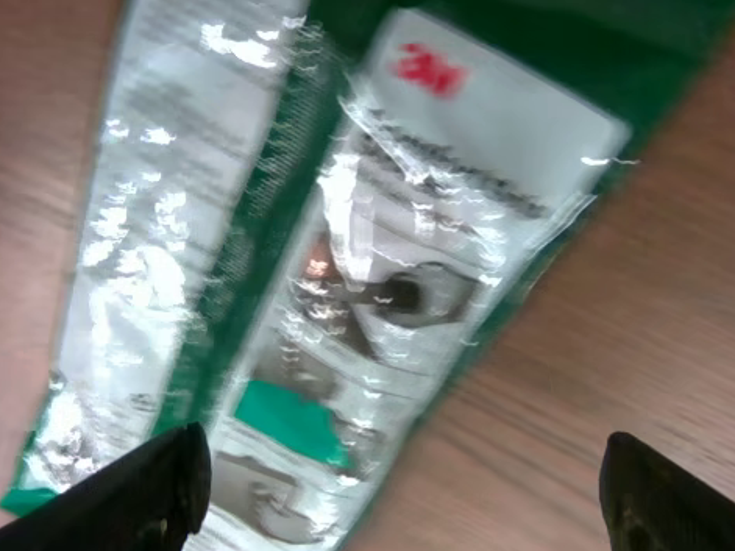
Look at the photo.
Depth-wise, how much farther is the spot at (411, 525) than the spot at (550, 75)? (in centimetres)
6.6 cm.
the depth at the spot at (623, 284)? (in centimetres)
13.9 cm.
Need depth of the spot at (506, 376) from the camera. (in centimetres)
15.9 cm.
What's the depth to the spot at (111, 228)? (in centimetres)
18.5 cm.
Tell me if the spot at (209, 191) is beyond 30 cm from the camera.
Nope.
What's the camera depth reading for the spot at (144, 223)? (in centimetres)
18.0 cm.
